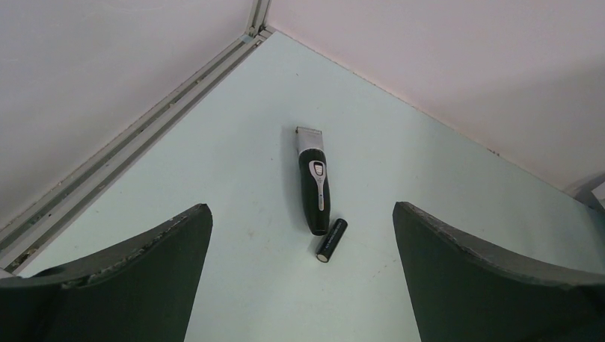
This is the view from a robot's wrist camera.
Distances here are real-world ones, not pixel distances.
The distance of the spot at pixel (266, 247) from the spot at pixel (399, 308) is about 18.9 cm.
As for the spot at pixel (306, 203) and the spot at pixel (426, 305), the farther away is the spot at pixel (306, 203).
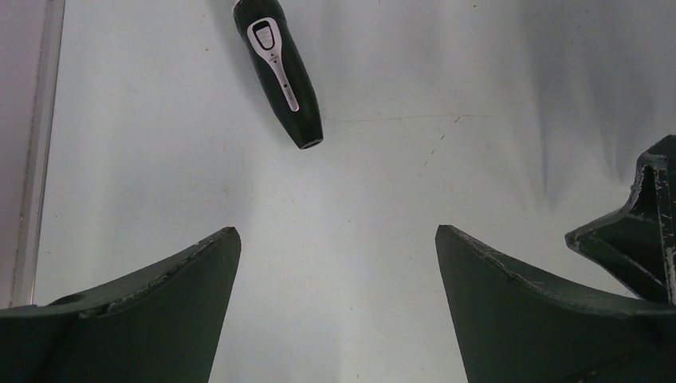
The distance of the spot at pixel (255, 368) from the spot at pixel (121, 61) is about 29.9 cm.
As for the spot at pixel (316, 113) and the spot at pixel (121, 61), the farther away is the spot at pixel (121, 61).
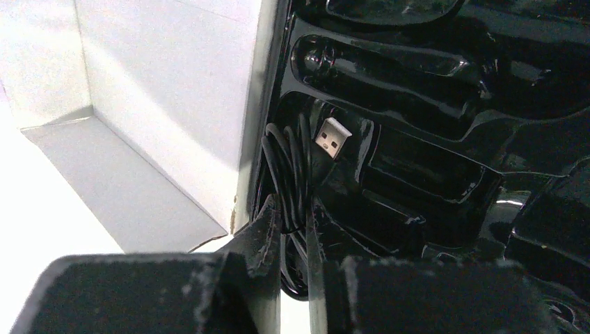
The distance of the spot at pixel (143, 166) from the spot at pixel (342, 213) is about 16.5 cm.
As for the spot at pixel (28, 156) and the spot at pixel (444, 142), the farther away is the spot at pixel (28, 156).
